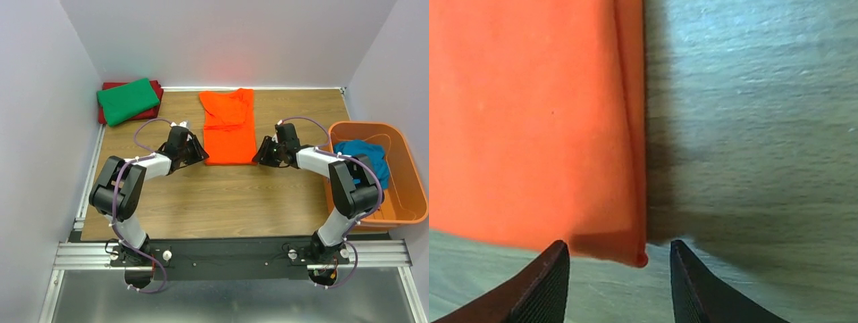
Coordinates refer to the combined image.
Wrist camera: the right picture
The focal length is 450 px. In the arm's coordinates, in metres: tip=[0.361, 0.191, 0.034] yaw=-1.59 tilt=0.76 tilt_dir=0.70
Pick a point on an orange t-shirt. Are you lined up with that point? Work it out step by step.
Orange t-shirt: at (462, 77)
Going straight down, the gripper lands at: (624, 246)
Gap right in the picture ≈ -0.070 m
Gap up in the picture ≈ 0.055 m
Picture right, in the arm's axes = (cos(yaw), sin(yaw)) = (cos(-1.59), sin(-1.59)) = (-0.019, -1.000)
Picture up, in the arm's axes = (-sin(yaw), cos(yaw)) = (1.000, -0.019)
Move = gap right × picture right + gap up × picture up = -0.070 × (-0.019, -1.000) + 0.055 × (1.000, -0.019) = (0.056, 0.069) m
Target = tip + move = (0.361, 0.191) + (0.056, 0.069) = (0.417, 0.260) m
Distance to move = √(0.056² + 0.069²) = 0.089 m
Lined up (within 0.02 m)? 0.089 ≥ 0.02, so no
